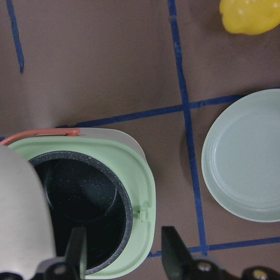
hmm, the dark inner pot at (x=90, y=202)... left of my hand or right?
left
gripper pushed 570 millimetres where it points... still short of the dark inner pot at (x=90, y=202)? Write 1 for yes and 0 for no.
0
